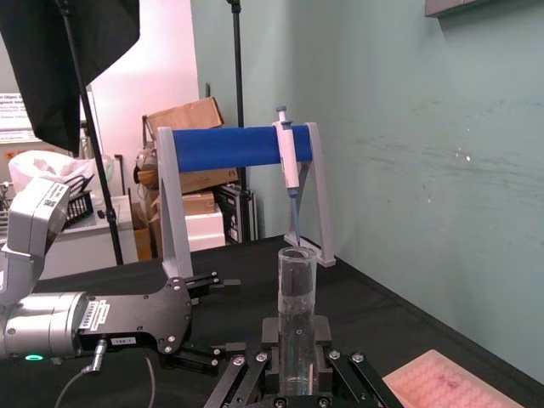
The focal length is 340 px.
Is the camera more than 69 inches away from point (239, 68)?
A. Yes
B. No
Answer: B
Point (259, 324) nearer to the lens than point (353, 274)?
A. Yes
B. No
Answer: A
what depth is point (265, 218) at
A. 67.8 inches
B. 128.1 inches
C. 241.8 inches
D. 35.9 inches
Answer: A
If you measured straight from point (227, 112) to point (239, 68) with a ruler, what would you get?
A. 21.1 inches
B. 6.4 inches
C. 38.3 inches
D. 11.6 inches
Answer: C
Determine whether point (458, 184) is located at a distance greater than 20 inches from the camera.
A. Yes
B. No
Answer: A
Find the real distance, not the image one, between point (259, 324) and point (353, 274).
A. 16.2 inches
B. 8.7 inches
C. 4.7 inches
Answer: B
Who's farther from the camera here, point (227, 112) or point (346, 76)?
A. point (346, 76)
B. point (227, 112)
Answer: B
